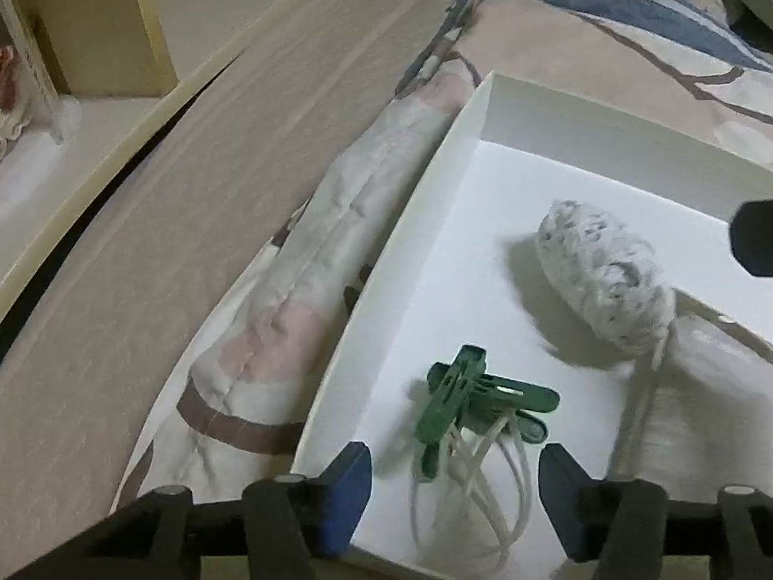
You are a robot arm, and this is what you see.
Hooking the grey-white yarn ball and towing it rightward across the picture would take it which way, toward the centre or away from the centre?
away from the centre
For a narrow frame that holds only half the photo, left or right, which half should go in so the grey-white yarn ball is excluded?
left
